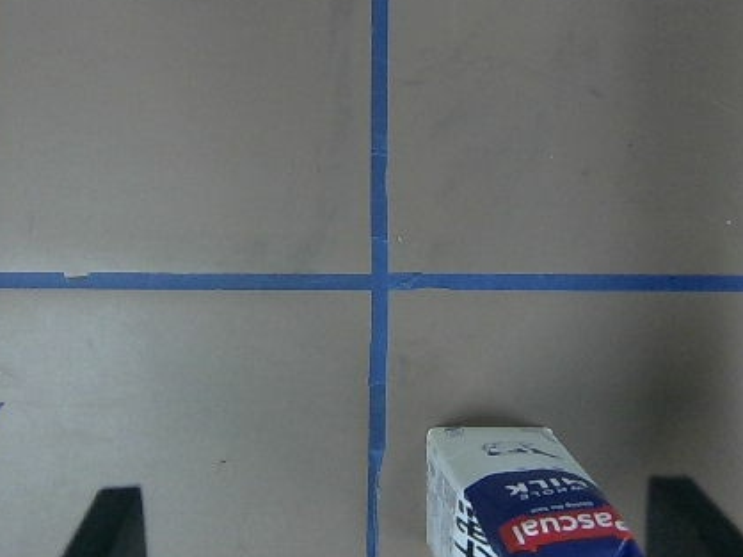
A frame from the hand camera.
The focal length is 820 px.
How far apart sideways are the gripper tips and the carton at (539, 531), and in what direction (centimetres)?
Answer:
7.3 cm to the right or so.
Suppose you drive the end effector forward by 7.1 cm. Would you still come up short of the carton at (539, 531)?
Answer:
yes
